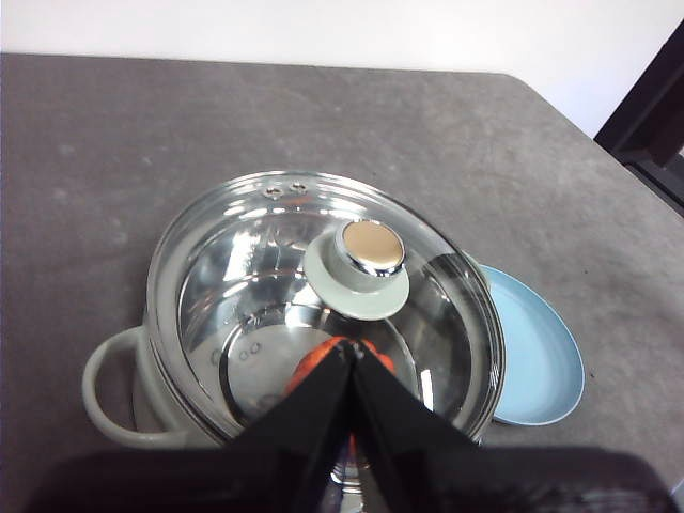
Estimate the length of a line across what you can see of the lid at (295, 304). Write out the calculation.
Actual size ≈ 23.8 cm
Edge pixels: (147, 306), (492, 303)
Size in pixels = √((492 − 147)² + (306 − 303)²) = 345 px
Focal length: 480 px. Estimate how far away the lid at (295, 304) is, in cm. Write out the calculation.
Depth = focal length × actual size ÷ size in pixels = 480 × 23.8 ÷ 345 = 33.1 cm
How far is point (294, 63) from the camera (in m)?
0.859
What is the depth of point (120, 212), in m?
0.502
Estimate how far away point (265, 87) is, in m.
0.766
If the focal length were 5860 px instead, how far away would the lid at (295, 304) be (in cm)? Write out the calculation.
Depth = focal length × actual size ÷ size in pixels = 5860 × 23.8 ÷ 345 = 404.3 cm
